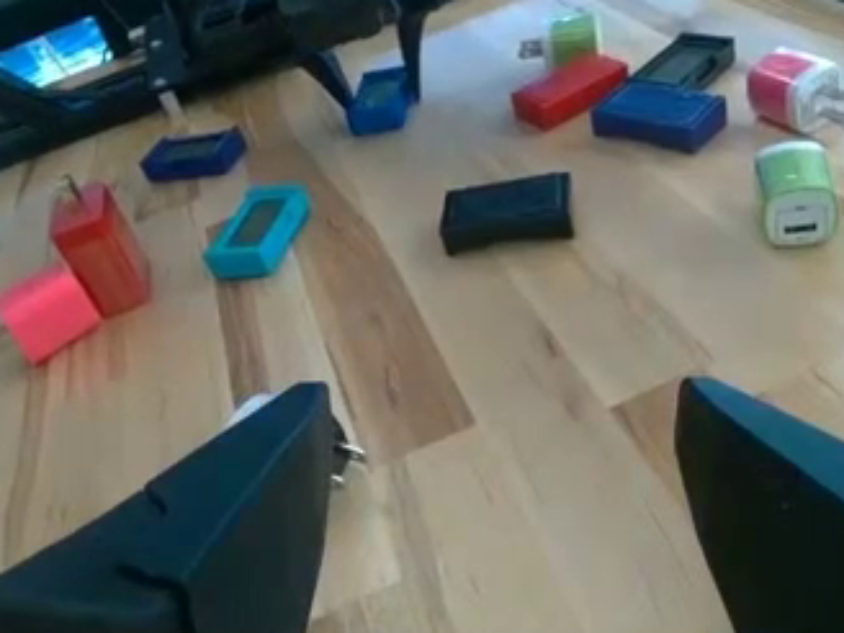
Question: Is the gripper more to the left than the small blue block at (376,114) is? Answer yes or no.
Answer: no

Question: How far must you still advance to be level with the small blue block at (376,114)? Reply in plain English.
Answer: Looking down the gripper's axis, the fingertips are behind the small blue block at (376,114) by 429 millimetres.

